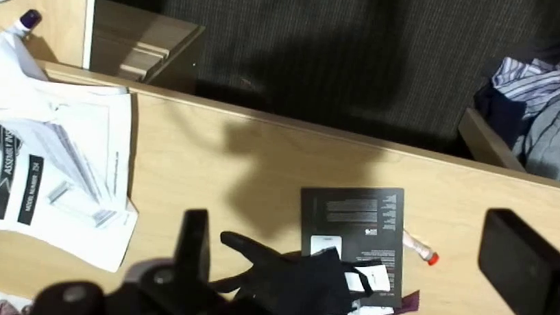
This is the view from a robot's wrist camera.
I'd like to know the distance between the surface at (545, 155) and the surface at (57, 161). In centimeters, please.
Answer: 104.3 centimeters
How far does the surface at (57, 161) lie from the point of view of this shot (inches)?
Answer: 23.6 inches
